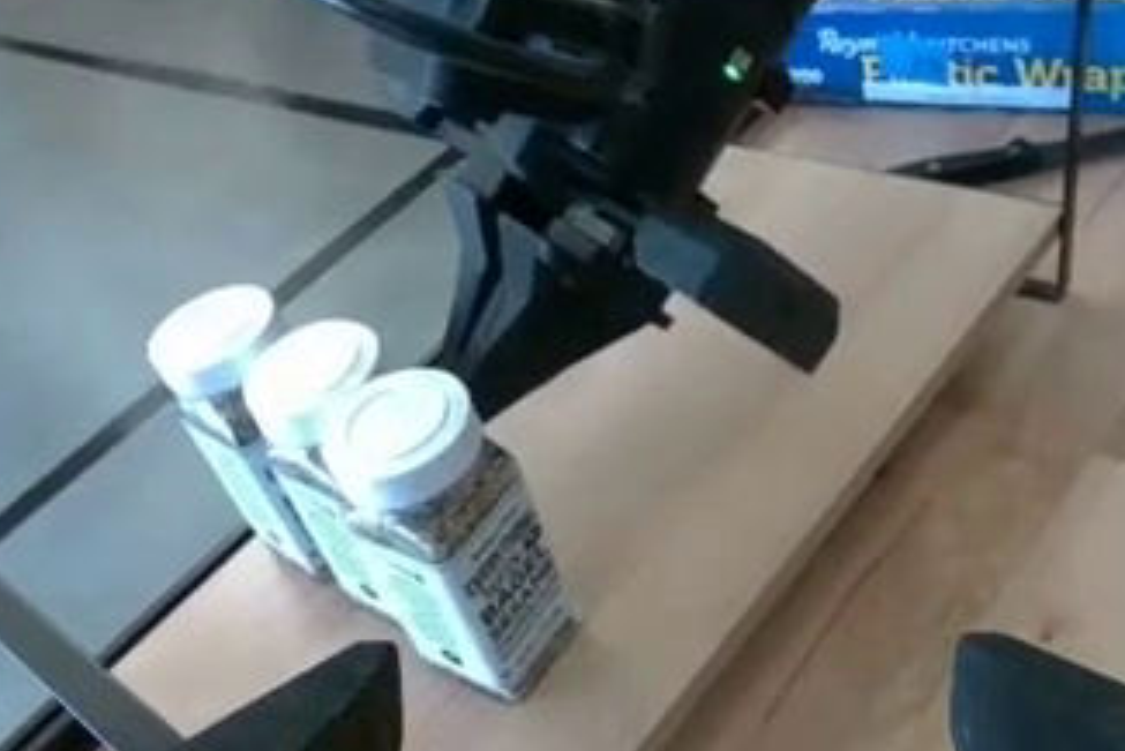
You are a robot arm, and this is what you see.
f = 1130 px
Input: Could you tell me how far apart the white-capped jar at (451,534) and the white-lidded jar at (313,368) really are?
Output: 7 cm.
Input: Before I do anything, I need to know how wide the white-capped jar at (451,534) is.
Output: 5 cm.
